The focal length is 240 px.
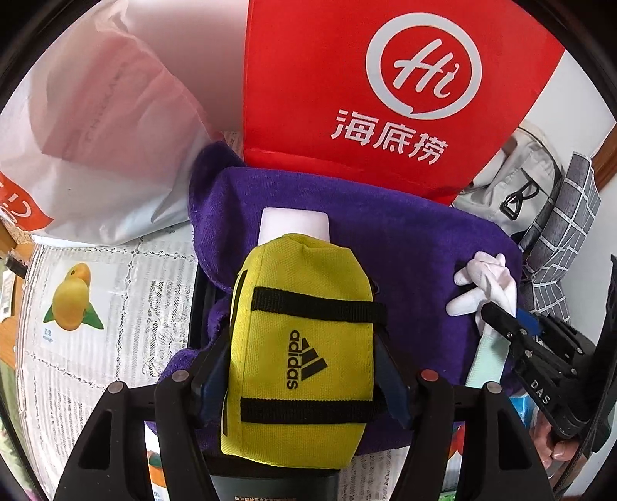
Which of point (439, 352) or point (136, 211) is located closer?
point (136, 211)

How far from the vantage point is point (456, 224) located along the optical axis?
223 mm

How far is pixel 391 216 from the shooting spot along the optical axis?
213 mm

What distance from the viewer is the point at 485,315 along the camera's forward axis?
15.9 centimetres

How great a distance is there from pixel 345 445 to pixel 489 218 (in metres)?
0.298

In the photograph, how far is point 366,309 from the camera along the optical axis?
0.108 metres

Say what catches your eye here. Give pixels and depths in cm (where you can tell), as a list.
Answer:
- white block (295, 224): 16.5 cm
- red bag (366, 96): 12.2 cm
- white plastic bag (96, 135)
- desk (116, 308): 14.7 cm
- purple towel (405, 262): 21.2 cm

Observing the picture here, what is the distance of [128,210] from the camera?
0.132 m

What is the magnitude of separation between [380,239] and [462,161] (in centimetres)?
11.2

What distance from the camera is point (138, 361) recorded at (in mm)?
137

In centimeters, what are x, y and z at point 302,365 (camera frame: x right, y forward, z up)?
(-0.1, 9.3, -4.1)

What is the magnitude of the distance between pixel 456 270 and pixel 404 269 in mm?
75

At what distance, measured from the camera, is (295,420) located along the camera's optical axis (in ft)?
0.270

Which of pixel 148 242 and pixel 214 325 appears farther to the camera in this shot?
pixel 148 242

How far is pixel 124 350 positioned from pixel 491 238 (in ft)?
1.285

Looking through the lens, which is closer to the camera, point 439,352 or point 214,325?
point 214,325

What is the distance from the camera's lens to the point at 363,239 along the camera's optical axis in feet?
0.689

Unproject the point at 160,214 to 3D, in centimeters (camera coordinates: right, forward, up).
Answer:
(-11.1, 15.6, 4.1)
